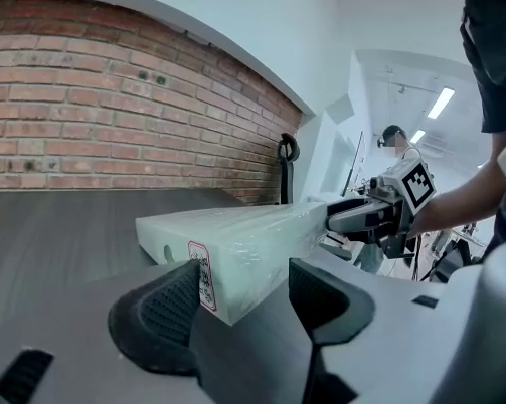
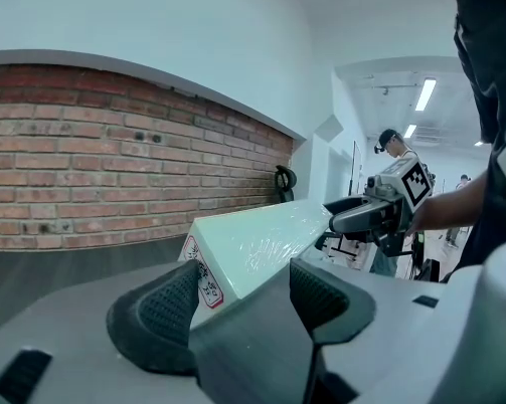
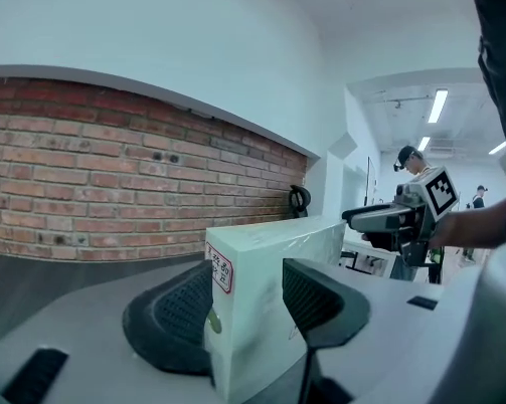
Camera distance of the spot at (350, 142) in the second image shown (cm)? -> About 248.3 centimetres from the camera.
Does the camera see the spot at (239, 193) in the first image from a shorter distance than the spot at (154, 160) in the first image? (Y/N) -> N
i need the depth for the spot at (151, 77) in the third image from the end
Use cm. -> 39.2 centimetres or so.
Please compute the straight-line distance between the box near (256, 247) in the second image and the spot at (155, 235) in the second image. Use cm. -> Looks like 69.3 centimetres.
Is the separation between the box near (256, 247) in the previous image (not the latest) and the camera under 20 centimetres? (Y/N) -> Y
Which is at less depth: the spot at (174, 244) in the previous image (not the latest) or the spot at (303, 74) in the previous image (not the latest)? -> That would be the spot at (174, 244) in the previous image (not the latest).
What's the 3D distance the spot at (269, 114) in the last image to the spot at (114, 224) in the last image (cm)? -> Looks like 90.2 centimetres.
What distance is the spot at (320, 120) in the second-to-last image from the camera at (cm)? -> Its depth is about 107.3 centimetres.
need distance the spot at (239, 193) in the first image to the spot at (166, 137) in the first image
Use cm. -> Estimated: 57.2 centimetres.
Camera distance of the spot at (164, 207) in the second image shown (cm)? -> Around 62.8 centimetres.
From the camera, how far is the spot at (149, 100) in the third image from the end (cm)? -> Close to 43.0 centimetres.
